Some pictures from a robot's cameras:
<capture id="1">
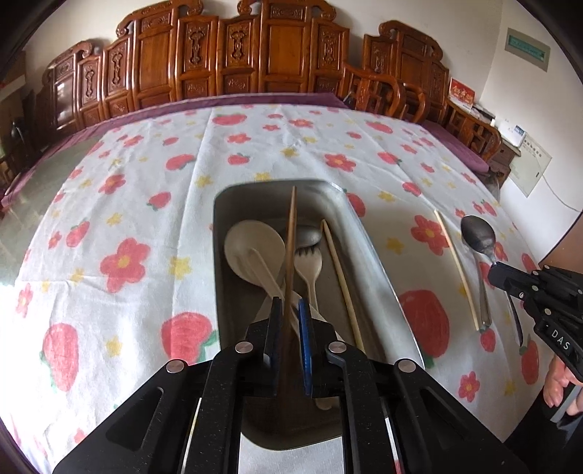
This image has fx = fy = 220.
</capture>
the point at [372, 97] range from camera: 30 inches
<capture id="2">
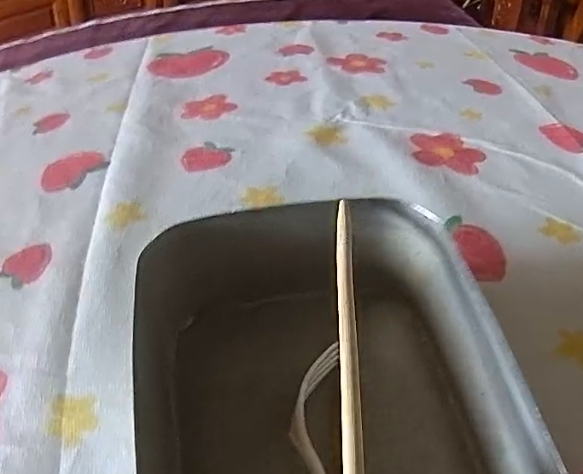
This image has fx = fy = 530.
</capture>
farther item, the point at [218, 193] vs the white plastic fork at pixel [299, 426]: The point at [218, 193]
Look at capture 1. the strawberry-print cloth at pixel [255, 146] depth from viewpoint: 14 inches
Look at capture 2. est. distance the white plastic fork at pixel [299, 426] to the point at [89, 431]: 4 inches
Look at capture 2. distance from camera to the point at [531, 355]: 9 inches
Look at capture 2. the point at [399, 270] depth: 9 inches
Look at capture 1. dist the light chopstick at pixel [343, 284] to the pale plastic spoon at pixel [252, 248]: 4 inches
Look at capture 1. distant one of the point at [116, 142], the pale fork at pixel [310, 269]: The point at [116, 142]
